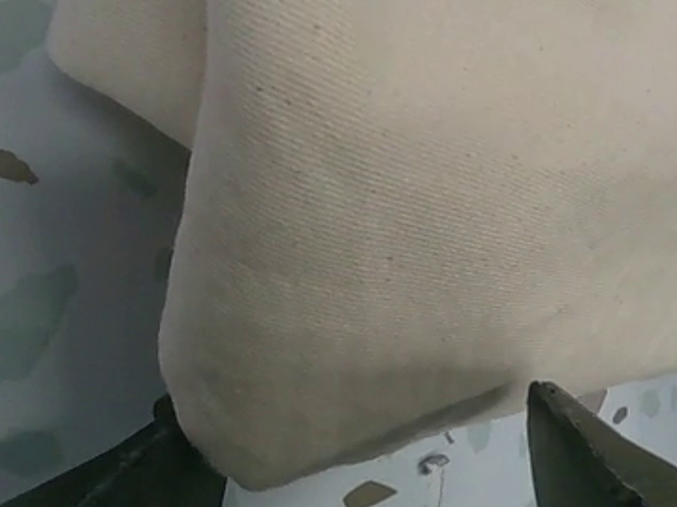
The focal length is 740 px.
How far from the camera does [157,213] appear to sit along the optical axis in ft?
0.509

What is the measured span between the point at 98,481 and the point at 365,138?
0.058 metres

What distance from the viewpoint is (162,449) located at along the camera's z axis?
0.357ft

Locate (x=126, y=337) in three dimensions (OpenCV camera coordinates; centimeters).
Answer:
(-4.2, 1.7, 15.3)

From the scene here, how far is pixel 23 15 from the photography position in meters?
0.139

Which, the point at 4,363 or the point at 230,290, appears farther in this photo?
the point at 4,363

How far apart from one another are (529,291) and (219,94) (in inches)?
2.82

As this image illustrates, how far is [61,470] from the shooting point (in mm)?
146

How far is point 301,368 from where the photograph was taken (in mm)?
116

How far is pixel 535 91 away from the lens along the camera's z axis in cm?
12.5

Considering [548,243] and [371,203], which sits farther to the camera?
[548,243]

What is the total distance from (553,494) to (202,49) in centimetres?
8.9

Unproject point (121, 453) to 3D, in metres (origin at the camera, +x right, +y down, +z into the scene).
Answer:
(-0.030, 0.028, 0.107)

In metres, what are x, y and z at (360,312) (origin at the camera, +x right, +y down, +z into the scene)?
(0.004, 0.009, 0.117)

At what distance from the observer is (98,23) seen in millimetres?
118

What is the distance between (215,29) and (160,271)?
7.1 centimetres

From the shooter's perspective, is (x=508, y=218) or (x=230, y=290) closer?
(x=230, y=290)

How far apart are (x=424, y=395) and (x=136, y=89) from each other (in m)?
0.072

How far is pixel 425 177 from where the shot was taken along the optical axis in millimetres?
114

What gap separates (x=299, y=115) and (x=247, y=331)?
3.3 centimetres

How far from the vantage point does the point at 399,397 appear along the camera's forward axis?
132mm
